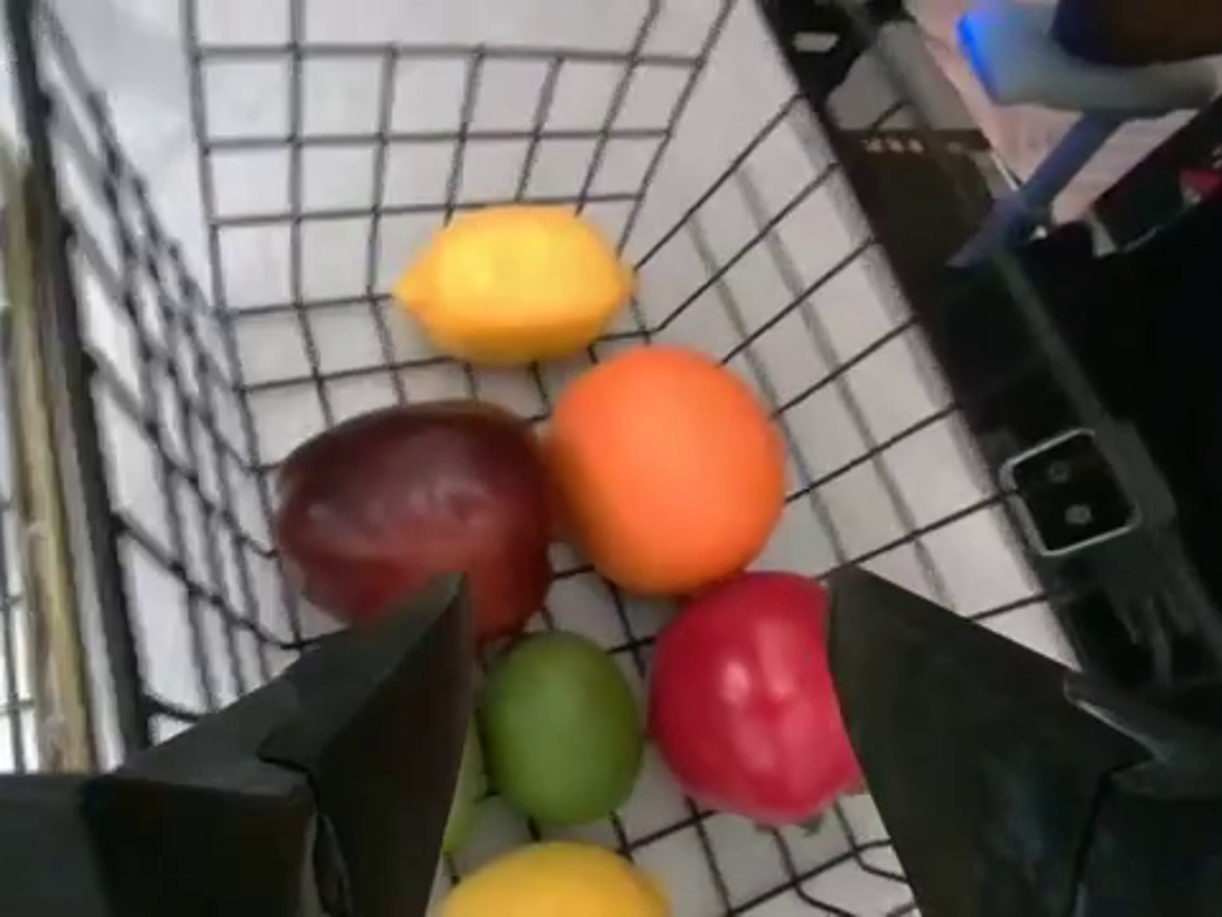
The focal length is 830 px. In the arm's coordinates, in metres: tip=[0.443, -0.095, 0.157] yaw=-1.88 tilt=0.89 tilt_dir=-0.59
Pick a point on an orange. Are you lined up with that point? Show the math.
Orange: pixel (663, 441)
Going straight down, the gripper lands at: (439, 772)
Error right in the picture ~ 0.043 m
Error up in the picture ~ 0.078 m
Picture right, in the arm's axes = (cos(yaw), sin(yaw)) = (cos(-1.88), sin(-1.88)) = (-0.304, -0.953)
Picture up, in the arm's axes = (-sin(yaw), cos(yaw)) = (0.953, -0.304)
Move = error right * picture right + error up * picture up = 0.043 * (-0.304, -0.953) + 0.078 * (0.953, -0.304) = (0.061, -0.065) m
Goal = tip + move = (0.443, -0.095) + (0.061, -0.065) = (0.504, -0.160) m
Length of the move = sqrt(0.061**2 + (-0.065)**2) = 0.089 m
Lined up (within 0.02 m)? 0.089 >= 0.02, so no
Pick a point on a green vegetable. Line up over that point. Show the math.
Green vegetable: pixel (561, 729)
Going straight down, the gripper lands at: (439, 772)
Error right in the picture ~ 0.024 m
Error up in the picture ~ 0.006 m
Picture right, in the arm's axes = (cos(yaw), sin(yaw)) = (cos(-1.88), sin(-1.88)) = (-0.304, -0.953)
Picture up, in the arm's axes = (-sin(yaw), cos(yaw)) = (0.953, -0.304)
Move = error right * picture right + error up * picture up = 0.024 * (-0.304, -0.953) + 0.006 * (0.953, -0.304) = (-0.002, -0.025) m
Goal = tip + move = (0.443, -0.095) + (-0.002, -0.025) = (0.441, -0.120) m
Length of the move = sqrt((-0.002)**2 + (-0.025)**2) = 0.025 m
Already lined up (within 0.02 m)? 0.025 >= 0.02, so no
